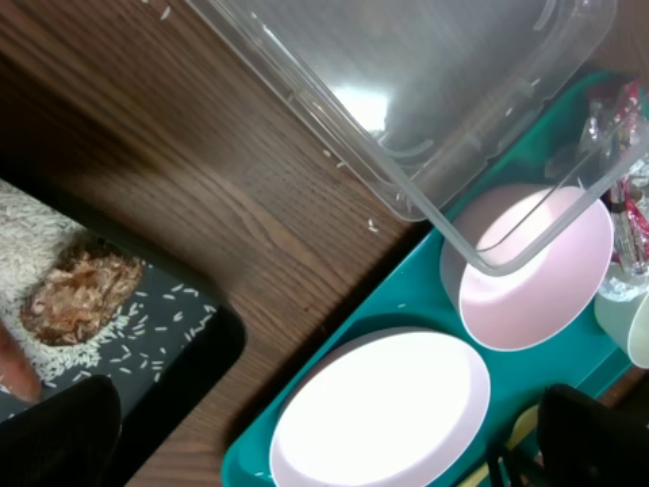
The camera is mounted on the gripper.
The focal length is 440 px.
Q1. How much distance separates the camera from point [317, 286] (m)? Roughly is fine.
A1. about 0.29 m

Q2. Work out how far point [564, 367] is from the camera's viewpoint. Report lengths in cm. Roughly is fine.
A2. about 42 cm

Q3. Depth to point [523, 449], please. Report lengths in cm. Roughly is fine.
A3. about 43 cm

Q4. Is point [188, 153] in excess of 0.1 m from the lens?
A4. yes

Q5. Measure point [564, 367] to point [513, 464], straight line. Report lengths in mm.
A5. about 104 mm

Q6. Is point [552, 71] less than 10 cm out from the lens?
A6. no

